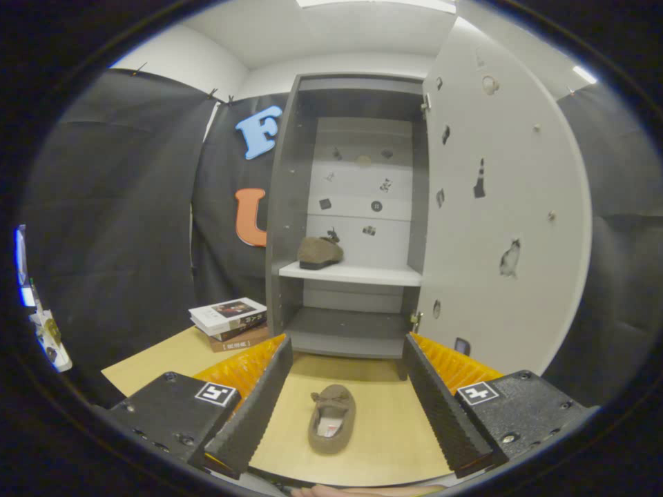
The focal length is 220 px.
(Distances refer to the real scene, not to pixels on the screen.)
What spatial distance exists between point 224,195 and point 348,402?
104.7 centimetres

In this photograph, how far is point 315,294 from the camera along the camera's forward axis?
0.78 metres

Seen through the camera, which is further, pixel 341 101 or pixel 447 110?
pixel 341 101

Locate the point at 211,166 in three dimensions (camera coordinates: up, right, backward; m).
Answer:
(0.480, -0.622, -0.948)

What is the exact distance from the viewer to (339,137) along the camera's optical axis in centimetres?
72.3

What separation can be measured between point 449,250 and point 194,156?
1188mm

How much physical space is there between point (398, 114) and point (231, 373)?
80.3cm

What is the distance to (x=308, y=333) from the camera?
0.59 metres

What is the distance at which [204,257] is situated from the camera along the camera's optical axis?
1.00 meters

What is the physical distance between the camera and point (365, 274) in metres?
0.54

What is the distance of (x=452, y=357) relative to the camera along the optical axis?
97mm

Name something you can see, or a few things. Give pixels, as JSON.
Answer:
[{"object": "table", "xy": [158, 359]}]

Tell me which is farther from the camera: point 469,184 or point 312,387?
point 312,387

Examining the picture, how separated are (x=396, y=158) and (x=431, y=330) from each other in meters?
0.64

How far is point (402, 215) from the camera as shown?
71.1cm

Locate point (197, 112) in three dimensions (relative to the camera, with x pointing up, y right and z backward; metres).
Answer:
(0.821, -0.727, -0.779)

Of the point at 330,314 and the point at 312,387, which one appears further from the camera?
the point at 330,314

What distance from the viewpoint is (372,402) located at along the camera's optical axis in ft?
1.34
